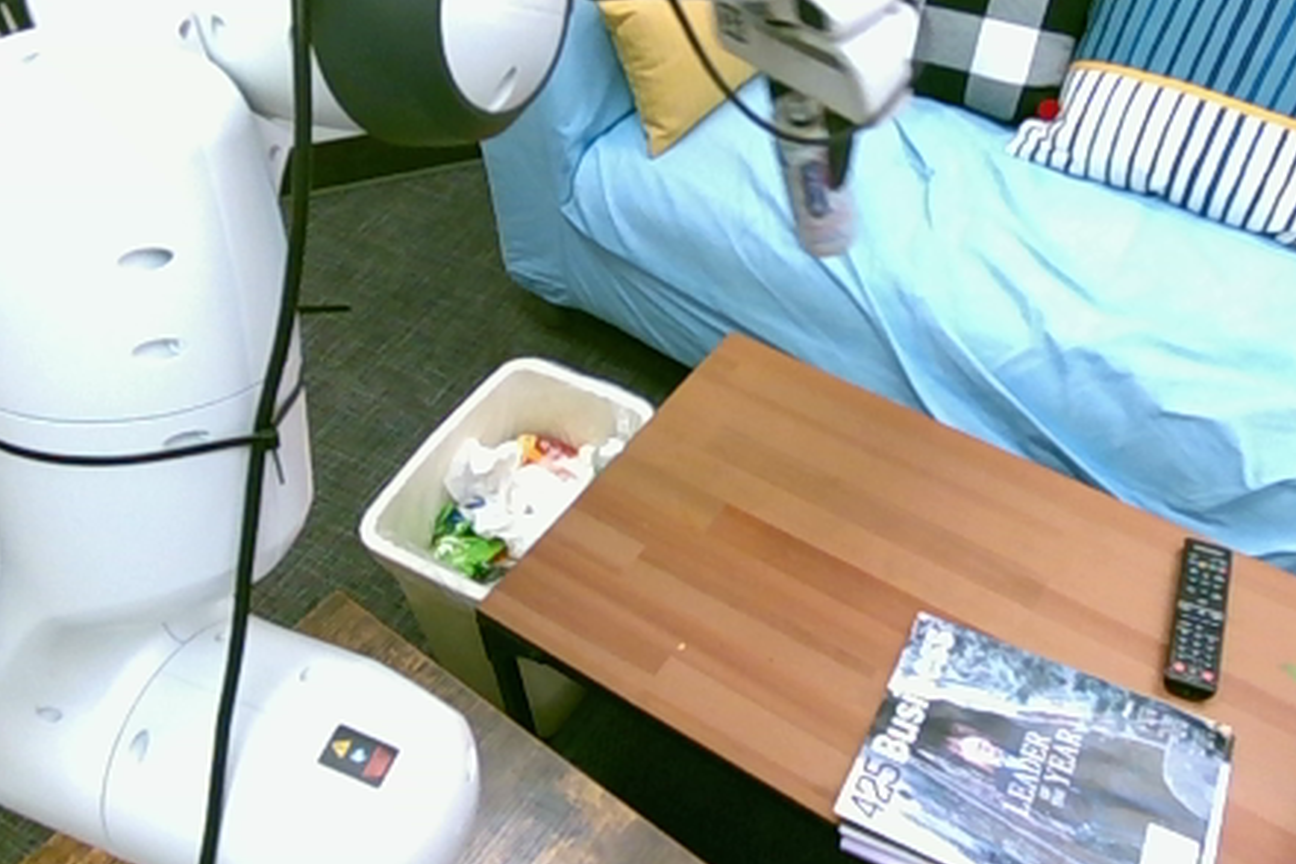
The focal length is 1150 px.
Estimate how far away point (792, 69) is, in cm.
90.1
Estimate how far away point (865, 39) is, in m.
0.817
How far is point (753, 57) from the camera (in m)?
0.937
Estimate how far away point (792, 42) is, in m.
0.884
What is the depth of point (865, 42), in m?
0.817
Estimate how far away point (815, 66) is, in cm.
87.2
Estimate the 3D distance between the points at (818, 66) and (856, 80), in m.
0.050
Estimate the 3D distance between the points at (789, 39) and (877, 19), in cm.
8.6
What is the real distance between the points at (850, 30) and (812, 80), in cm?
7.9
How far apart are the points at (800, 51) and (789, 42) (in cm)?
1.4
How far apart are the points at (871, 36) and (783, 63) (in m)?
0.105
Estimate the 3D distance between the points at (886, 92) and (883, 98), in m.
0.005
